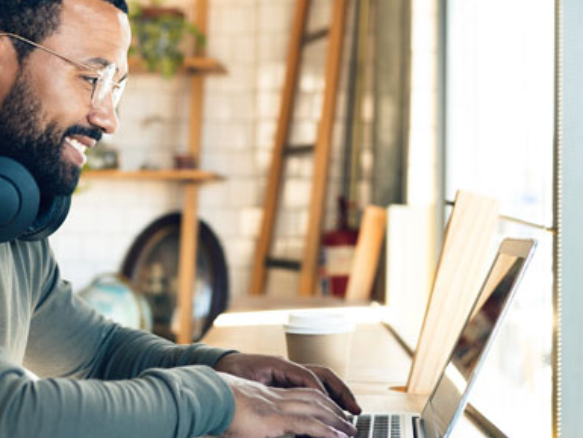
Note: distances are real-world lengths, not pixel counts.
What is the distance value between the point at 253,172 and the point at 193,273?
682 millimetres

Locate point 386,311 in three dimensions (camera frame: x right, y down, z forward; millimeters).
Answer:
(338, 330, 3285)

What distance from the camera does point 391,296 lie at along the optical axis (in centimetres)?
328

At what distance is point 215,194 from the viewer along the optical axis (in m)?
4.99

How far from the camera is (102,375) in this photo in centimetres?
168

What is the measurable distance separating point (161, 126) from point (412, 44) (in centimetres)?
187

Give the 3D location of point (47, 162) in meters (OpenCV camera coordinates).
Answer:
(-0.38, -0.09, 1.37)

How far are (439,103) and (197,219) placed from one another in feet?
6.05

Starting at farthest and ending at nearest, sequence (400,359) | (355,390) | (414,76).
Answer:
(414,76) > (400,359) > (355,390)

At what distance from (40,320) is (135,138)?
345 cm

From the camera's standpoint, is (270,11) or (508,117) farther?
(270,11)

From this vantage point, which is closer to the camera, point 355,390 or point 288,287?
point 355,390

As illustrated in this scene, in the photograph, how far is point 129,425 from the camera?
39.5 inches

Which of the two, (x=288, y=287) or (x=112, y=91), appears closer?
(x=112, y=91)

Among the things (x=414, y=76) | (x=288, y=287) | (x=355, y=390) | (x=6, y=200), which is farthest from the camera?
(x=288, y=287)

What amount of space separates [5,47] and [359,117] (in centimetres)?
340

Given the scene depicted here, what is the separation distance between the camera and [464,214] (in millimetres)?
1643

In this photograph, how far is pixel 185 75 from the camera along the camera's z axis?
4.98m

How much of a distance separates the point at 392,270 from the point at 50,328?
5.86 feet

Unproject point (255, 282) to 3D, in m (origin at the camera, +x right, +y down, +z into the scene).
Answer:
(-0.19, 0.34, 4.81)

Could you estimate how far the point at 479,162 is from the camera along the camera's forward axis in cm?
282

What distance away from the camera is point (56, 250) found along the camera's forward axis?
5.04 m

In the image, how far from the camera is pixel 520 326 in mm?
2232
